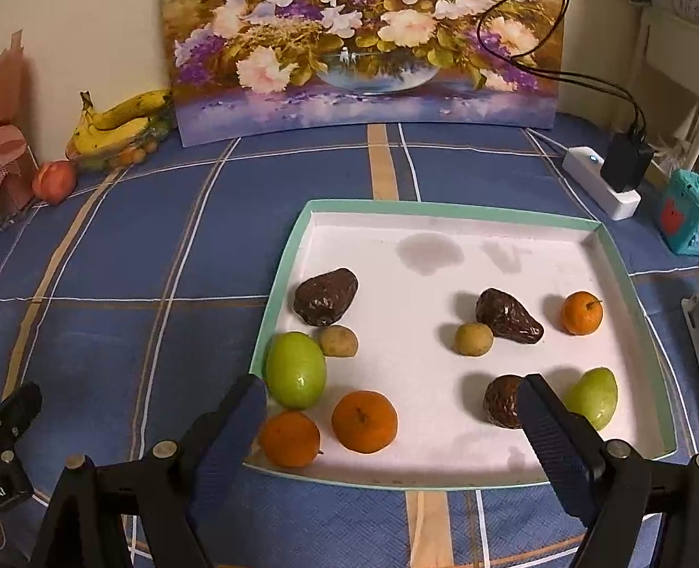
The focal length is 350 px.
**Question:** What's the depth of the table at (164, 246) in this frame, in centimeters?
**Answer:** 33.6cm

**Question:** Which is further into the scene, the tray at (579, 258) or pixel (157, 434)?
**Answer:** the tray at (579, 258)

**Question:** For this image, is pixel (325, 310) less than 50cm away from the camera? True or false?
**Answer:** true

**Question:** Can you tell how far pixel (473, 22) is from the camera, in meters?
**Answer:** 0.354m

